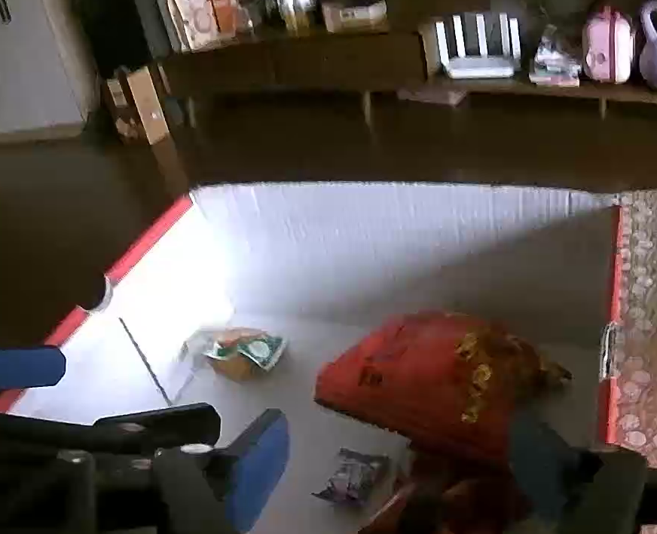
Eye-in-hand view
1. Please identify which of the surface at (307, 443) and the surface at (579, 66) is nearest the camera.
The surface at (307, 443)
2. Camera-to-surface at (491, 66) range?
165 cm
3. What's the camera's distance to the surface at (570, 115)?
165 cm
4. How far back from the lens is the surface at (203, 135)?
228 cm
5. What is the distance between the camera and the surface at (277, 41)?
189 cm
